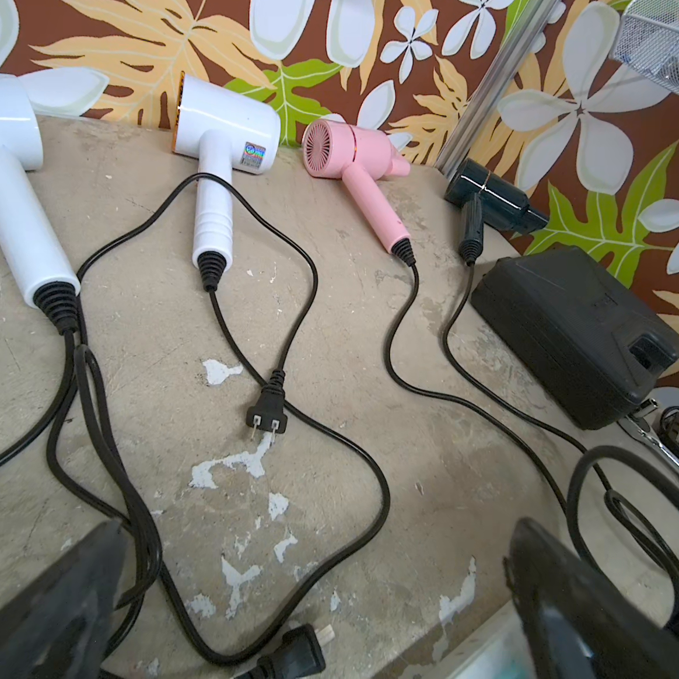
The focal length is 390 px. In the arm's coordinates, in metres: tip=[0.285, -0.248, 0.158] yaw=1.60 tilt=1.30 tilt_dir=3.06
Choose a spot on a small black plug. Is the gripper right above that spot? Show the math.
Small black plug: at (268, 412)
Spot straight below the gripper: (210, 651)
Gap right in the picture ~ 0.011 m
Gap up in the picture ~ 0.118 m
Picture right, in the arm's axes = (cos(yaw), sin(yaw)) = (cos(1.60), sin(1.60)) = (-0.029, 1.000)
Picture up, in the arm's axes = (-sin(yaw), cos(yaw)) = (-1.000, -0.029)
Move = gap right * picture right + gap up * picture up = 0.011 * (-0.029, 1.000) + 0.118 * (-1.000, -0.029) = (-0.118, 0.008) m
Goal = tip + move = (0.285, -0.248) + (-0.118, 0.008) = (0.167, -0.240) m
Distance to move = sqrt((-0.118)**2 + 0.008**2) = 0.118 m
Lined up (within 0.02 m)? 0.118 >= 0.02, so no
